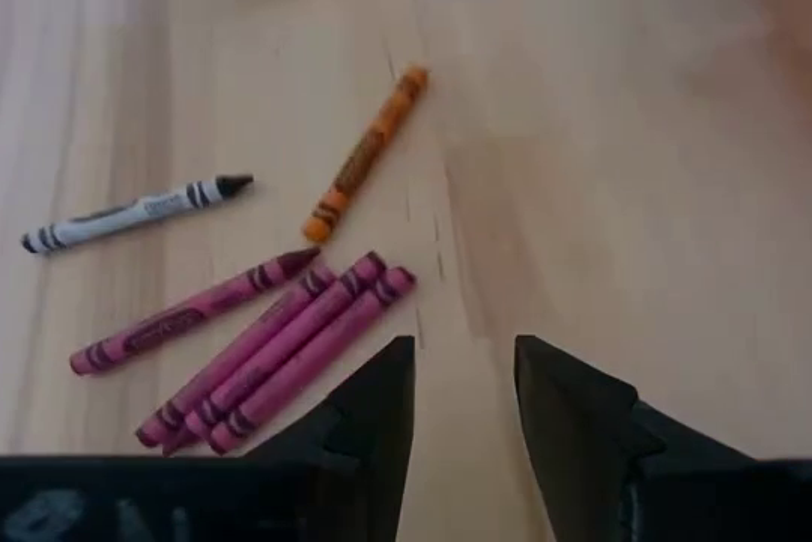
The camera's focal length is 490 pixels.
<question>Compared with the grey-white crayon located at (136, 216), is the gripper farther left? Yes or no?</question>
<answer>No.</answer>
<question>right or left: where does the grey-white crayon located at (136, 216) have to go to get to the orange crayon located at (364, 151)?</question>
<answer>Right.</answer>
